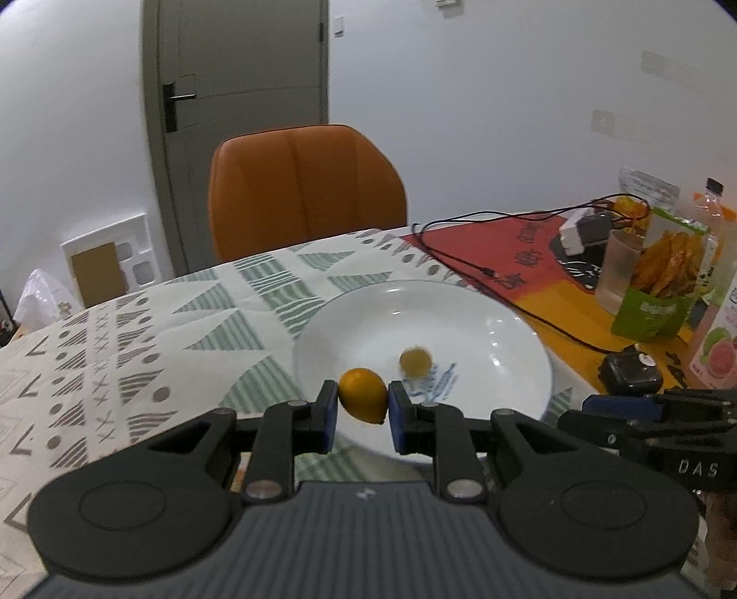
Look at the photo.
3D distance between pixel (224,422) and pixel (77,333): 0.40 metres
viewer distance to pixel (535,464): 0.06 metres
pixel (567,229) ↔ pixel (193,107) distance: 1.50 metres
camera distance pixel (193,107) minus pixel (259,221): 0.53 metres
